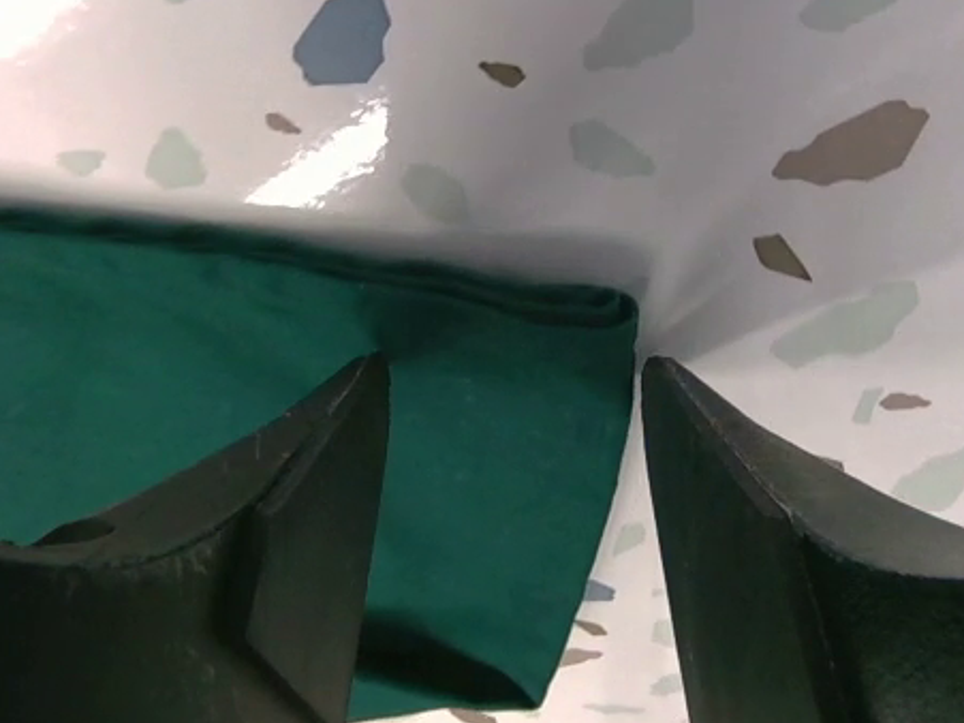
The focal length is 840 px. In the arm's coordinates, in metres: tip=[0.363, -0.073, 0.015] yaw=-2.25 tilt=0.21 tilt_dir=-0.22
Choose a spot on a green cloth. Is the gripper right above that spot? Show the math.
Green cloth: at (26, 364)
Where the gripper would land: (515, 365)
Offset right in the picture ≈ -0.096 m
Offset up in the picture ≈ -0.008 m
Picture right, in the arm's axes = (cos(yaw), sin(yaw)) = (cos(-2.25), sin(-2.25)) = (-0.628, -0.778)
Picture up, in the arm's axes = (-sin(yaw), cos(yaw)) = (0.778, -0.628)
Move = offset right × picture right + offset up × picture up = -0.096 × (-0.628, -0.778) + (-0.008) × (0.778, -0.628) = (0.054, 0.080) m
Goal = tip + move = (0.363, -0.073) + (0.054, 0.080) = (0.417, 0.007) m
Distance to move = √(0.054² + 0.080²) = 0.097 m
Lined up (within 0.02 m)? 0.097 ≥ 0.02, so no
